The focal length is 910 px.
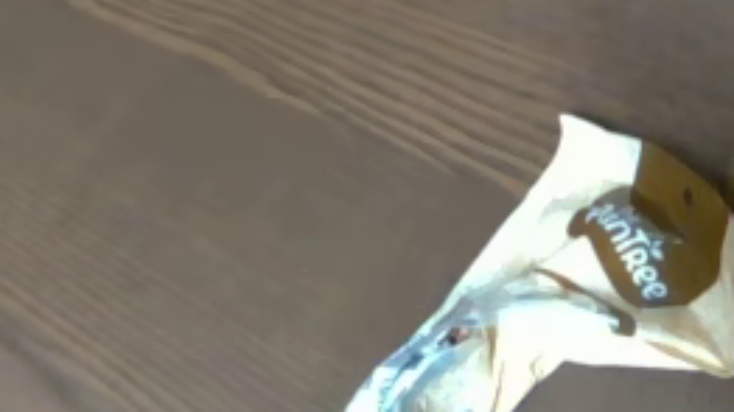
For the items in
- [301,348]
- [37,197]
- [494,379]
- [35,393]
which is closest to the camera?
[494,379]

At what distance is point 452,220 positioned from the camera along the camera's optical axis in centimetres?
45.2

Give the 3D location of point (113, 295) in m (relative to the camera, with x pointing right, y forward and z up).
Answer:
(-0.136, 0.486, -0.048)

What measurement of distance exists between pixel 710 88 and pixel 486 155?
112 mm

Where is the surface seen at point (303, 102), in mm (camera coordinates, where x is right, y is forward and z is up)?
(-35, 500, 58)

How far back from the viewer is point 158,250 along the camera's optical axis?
49.0cm

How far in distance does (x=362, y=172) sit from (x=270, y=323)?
91 millimetres

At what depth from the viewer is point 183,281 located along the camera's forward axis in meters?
0.478

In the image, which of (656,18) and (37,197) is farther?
(37,197)

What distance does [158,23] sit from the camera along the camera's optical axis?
549 mm

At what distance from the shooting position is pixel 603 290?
375 millimetres

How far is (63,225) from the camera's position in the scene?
511 millimetres

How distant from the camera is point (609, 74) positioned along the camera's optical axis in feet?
1.507

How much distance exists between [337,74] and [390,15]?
0.045 metres

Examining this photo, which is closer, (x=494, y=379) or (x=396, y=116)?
(x=494, y=379)

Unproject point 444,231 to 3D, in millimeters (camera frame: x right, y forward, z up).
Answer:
(37, 451, -12)

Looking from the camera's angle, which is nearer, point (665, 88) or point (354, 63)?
point (665, 88)

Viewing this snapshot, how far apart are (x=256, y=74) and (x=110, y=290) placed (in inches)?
5.67

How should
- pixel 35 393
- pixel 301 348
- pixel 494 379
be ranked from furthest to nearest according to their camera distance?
pixel 35 393, pixel 301 348, pixel 494 379

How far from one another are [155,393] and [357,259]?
12.1 cm

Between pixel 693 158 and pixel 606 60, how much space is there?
68 mm

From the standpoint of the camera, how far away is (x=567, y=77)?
0.465 meters

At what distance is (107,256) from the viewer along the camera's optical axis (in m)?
0.496
